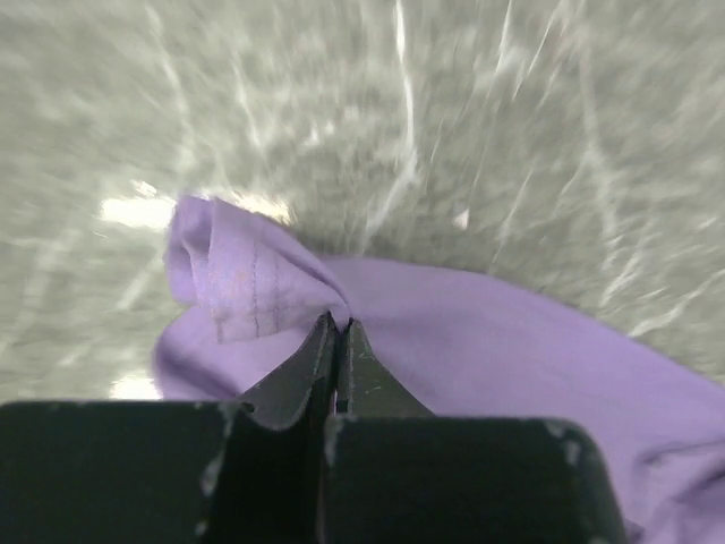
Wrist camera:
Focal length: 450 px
Give me the range from the camera to the surface at (x=359, y=85). No need to be exact. Use a full sentence.

From the lens, the surface at (x=359, y=85) is about 244 millimeters away.

which is deeper the surface at (x=613, y=513) or the surface at (x=704, y=28)
Use a full sentence.

Between the surface at (x=704, y=28) and the surface at (x=613, y=513), the one that lies farther from the camera is the surface at (x=704, y=28).

Compare the depth of the surface at (x=86, y=201) and the surface at (x=714, y=266); which is closer to the camera? Use a full sentence.

Checking the surface at (x=86, y=201) against the surface at (x=714, y=266), the one with less depth is the surface at (x=86, y=201).

Give an estimate of the distance between the surface at (x=86, y=201) and the surface at (x=699, y=78). No need to be exact. Use a full sentence.

The distance separating the surface at (x=86, y=201) and the surface at (x=699, y=78) is roughly 361 millimeters.

Is the surface at (x=699, y=78) less than 200 millimeters away from where the picture was taken?

No

Given 210 millimeters, is the surface at (x=668, y=419) nearer the camera than that?

No

